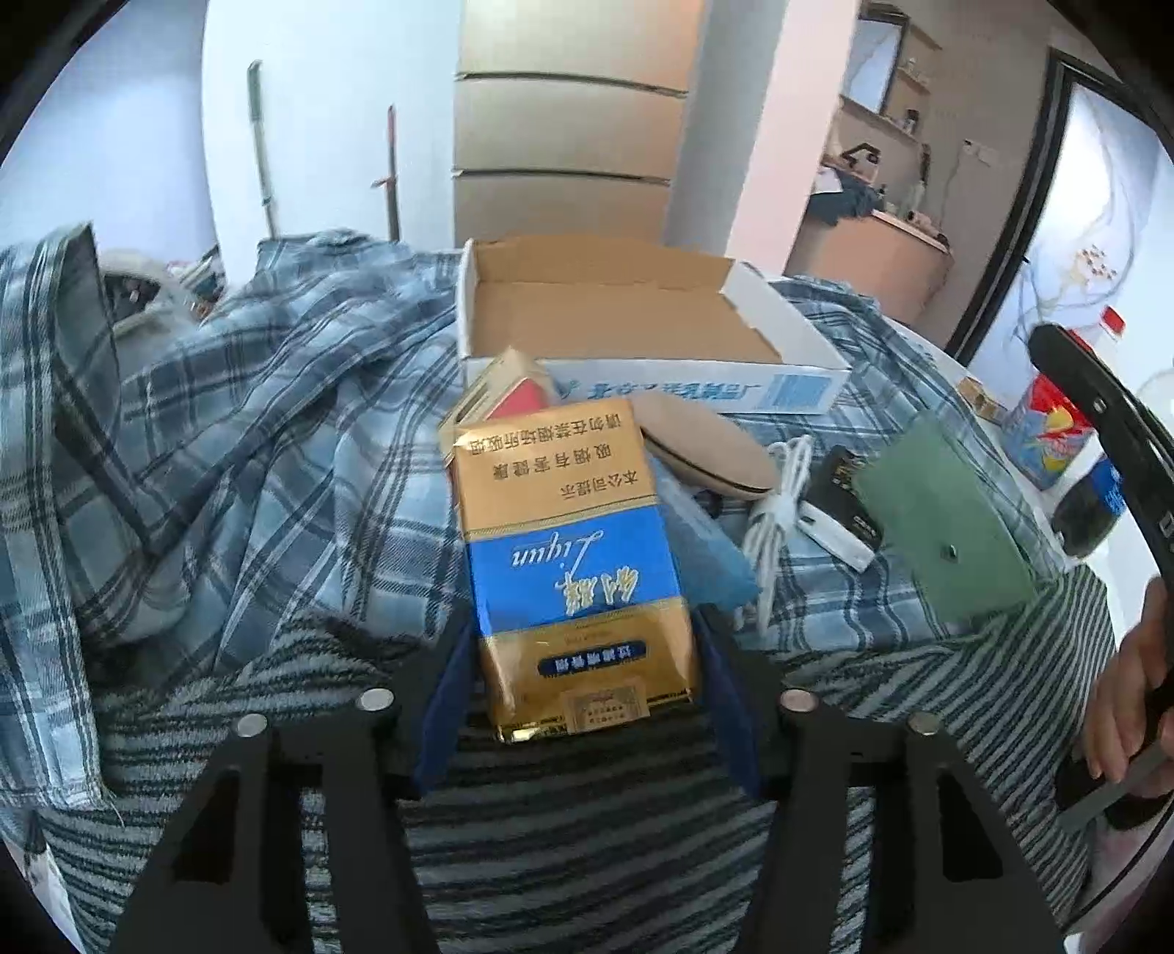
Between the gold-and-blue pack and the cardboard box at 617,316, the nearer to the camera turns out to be the gold-and-blue pack.
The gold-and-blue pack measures 2 inches across.
